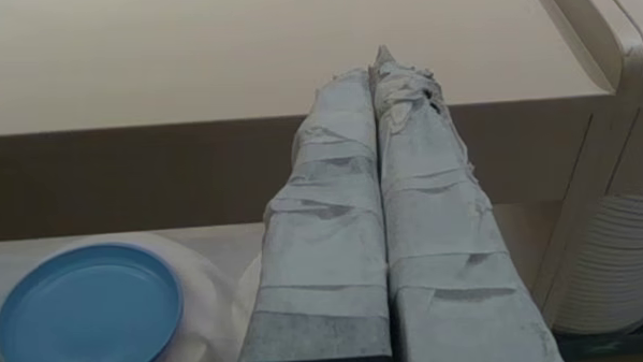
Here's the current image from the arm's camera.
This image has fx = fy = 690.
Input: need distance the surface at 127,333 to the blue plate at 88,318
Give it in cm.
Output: About 5.0 centimetres, straight-line.
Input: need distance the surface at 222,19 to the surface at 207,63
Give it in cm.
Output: About 4.9 centimetres, straight-line.
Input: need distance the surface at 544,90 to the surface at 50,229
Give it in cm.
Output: About 30.9 centimetres, straight-line.
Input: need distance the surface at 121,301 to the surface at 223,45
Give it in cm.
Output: About 43.4 centimetres, straight-line.
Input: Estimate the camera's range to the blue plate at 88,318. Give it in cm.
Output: I'd say 75.4 centimetres.
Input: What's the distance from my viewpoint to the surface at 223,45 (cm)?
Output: 42.4 centimetres.
